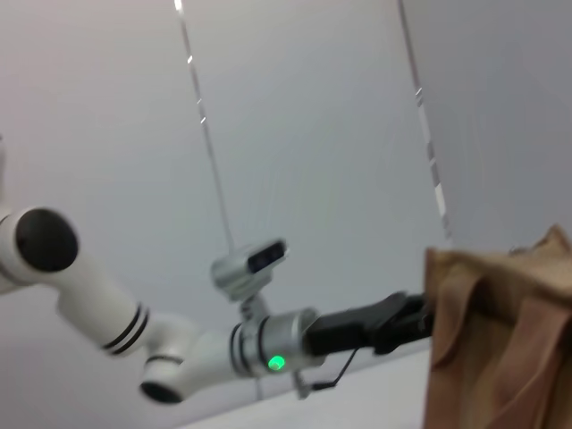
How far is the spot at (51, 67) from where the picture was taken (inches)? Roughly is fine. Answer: Roughly 34 inches.
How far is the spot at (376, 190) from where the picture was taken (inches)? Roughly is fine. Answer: Roughly 39 inches.
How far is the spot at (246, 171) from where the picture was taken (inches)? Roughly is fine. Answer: Roughly 37 inches.
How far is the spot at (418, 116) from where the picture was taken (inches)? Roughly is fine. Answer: Roughly 40 inches.
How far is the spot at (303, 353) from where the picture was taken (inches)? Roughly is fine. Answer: Roughly 22 inches.
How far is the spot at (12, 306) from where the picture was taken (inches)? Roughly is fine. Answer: Roughly 32 inches.
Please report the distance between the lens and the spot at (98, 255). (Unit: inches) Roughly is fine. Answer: Roughly 34 inches.
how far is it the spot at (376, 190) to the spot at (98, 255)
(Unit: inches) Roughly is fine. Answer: Roughly 19 inches.
